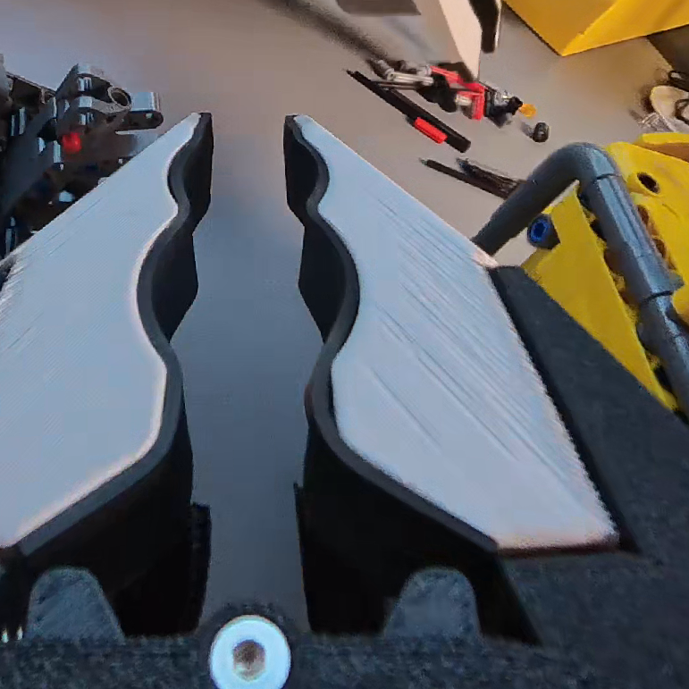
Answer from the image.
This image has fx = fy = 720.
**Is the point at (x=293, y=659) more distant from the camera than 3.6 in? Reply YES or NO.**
NO

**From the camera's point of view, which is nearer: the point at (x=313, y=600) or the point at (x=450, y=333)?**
the point at (x=450, y=333)

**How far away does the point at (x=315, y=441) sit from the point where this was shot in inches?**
3.1 in

